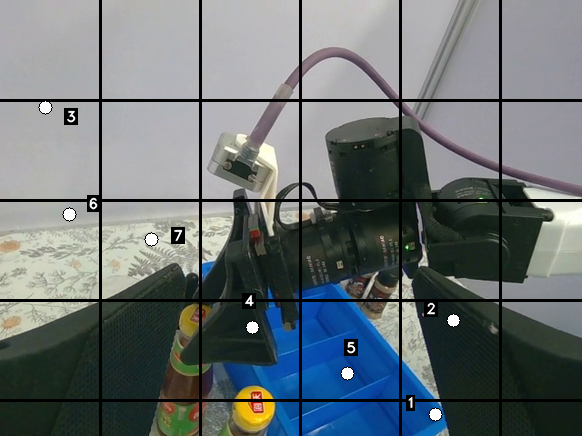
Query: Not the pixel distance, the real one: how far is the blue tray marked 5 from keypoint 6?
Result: 0.55 m
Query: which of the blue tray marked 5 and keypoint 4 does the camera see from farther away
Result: the blue tray marked 5
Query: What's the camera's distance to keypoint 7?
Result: 0.73 m
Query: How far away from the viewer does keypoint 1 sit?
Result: 0.47 m
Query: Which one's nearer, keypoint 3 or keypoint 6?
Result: keypoint 3
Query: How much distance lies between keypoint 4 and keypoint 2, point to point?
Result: 0.20 m
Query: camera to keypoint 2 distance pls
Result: 0.11 m
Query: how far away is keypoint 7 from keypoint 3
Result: 0.27 m
